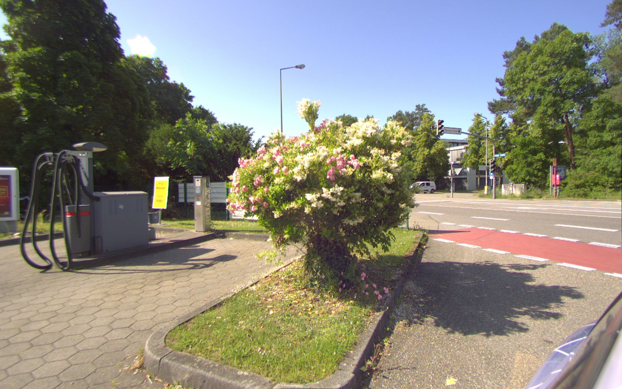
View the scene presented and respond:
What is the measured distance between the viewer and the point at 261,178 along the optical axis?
3741 millimetres

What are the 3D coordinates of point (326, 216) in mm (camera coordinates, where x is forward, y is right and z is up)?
(3710, 223, -287)

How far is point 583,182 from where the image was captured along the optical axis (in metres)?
26.6

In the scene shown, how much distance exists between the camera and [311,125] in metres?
4.21

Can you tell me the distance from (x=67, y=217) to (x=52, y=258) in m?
1.62

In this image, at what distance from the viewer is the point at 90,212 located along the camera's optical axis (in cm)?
583

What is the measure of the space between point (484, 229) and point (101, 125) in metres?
14.7

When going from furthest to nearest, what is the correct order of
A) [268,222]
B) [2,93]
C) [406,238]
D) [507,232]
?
[2,93], [507,232], [406,238], [268,222]

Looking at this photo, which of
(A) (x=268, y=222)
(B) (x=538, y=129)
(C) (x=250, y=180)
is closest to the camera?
(A) (x=268, y=222)

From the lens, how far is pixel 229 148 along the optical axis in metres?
16.8

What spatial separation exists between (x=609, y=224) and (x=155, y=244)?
469 inches

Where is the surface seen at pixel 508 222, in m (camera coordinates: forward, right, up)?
(10.05, 6.31, -0.96)

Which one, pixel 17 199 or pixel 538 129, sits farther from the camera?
pixel 538 129

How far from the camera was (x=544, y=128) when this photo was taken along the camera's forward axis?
29003 millimetres

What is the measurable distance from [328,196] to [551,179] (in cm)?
3535

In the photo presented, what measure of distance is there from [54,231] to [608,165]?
116ft

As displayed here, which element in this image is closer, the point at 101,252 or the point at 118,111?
the point at 101,252

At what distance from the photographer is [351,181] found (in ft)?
11.9

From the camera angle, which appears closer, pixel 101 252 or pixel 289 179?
pixel 289 179

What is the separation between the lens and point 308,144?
3.90 metres

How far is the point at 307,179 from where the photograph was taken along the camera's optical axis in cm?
344

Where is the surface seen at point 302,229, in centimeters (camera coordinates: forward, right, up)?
(459, -6, -54)

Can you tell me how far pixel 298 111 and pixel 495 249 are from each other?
211 inches
